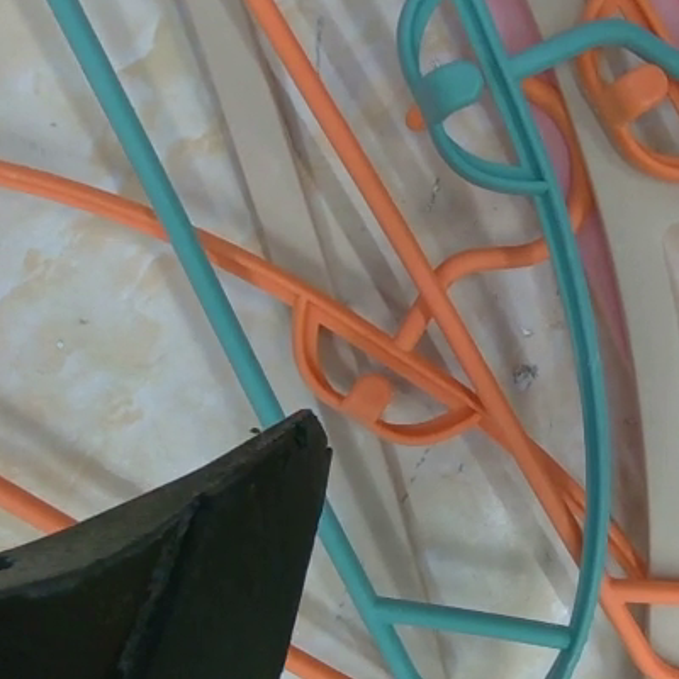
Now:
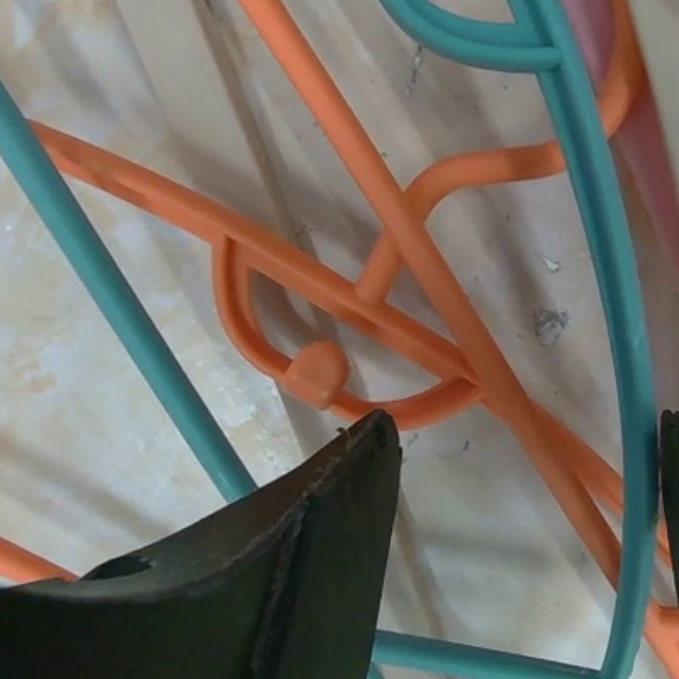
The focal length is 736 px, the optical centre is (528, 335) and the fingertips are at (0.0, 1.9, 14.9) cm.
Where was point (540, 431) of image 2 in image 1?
[525, 442]
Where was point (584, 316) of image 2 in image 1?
[549, 368]
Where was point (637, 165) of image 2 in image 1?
[587, 261]
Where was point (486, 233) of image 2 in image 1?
[479, 307]
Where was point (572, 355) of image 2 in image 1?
[540, 397]
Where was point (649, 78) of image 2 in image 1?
[597, 204]
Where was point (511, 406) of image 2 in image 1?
[509, 429]
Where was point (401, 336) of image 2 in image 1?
[427, 376]
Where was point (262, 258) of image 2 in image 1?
[330, 317]
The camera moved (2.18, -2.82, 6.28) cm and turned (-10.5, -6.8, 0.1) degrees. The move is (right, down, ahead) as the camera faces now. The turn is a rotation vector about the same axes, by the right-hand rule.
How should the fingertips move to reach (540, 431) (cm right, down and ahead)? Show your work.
Match in image 1: (525, 442)
Lens distortion: small
Corrected for the turn = (525, 442) rotated by (10.5, 6.8, -0.1) degrees = (613, 306)
Disparity in y = 306 - 431 = -125 px
Pixels from centre = 306 - 335 = -29 px
Depth = (focal length * move down - pixels from centre * move ahead) / disparity = (736 * (-2.82) - (-29) * 6.28) / (-125) = (-2075.52 - (-182.12)) / (-125) = -1893.4 / (-125) = 15.1 cm
Right of the camera = (x - centre x) * depth / focal length = (540 - 528) * 15.1 / 736 = 0.2 cm
Down from the camera = (y - centre y) * depth / focal length = (431 - 335) * 15.1 / 736 = 2.0 cm
From the fingertips = (right, down, depth) - fingertips = (0.2, 2.0, 15.1) - (0.0, 1.9, 14.9) = (0.2, 0.1, 0.2) cm
Between the fingers? yes
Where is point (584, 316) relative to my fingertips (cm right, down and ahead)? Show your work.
Match in image 1: (549, 368)
Lens distortion: small
Corrected for the turn = (549, 368) rotated by (10.5, 6.8, -0.1) degrees = (638, 232)
Disparity in y = 232 - 316 = -84 px
Pixels from centre = 232 - 335 = -103 px
Depth = (focal length * move down - pixels from centre * move ahead) / disparity = (736 * (-2.82) - (-103) * 6.28) / (-84) = (-2075.52 - (-646.84)) / (-84) = -1428.68 / (-84) = 17.0 cm
Right of the camera = (x - centre x) * depth / focal length = (584 - 528) * 17.0 / 736 = 1.3 cm
Down from the camera = (y - centre y) * depth / focal length = (316 - 335) * 17.0 / 736 = -0.4 cm
From the fingertips = (right, down, depth) - fingertips = (1.3, -0.4, 17.0) - (0.0, 1.9, 14.9) = (1.3, -2.3, 2.1) cm
Between the fingers? no
